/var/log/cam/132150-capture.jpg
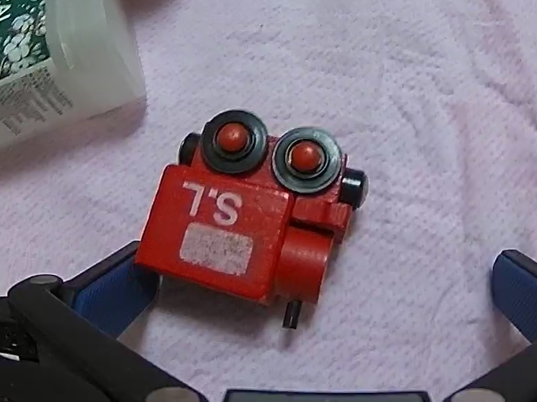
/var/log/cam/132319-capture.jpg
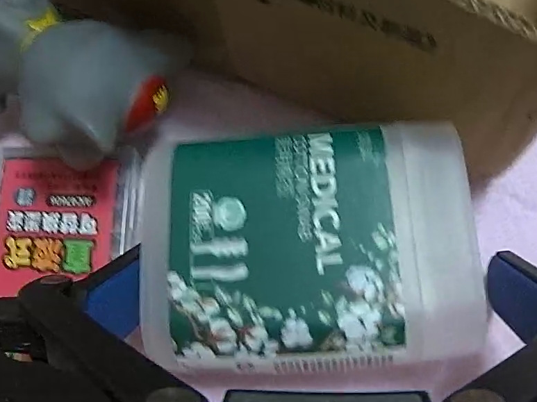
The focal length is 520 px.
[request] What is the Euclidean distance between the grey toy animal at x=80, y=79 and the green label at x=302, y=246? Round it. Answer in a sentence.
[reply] A straight line from the grey toy animal at x=80, y=79 to the green label at x=302, y=246 would be 8 cm long.
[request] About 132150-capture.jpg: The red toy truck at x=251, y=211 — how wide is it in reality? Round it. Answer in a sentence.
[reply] Side to side, the width of the red toy truck at x=251, y=211 is about 5 cm.
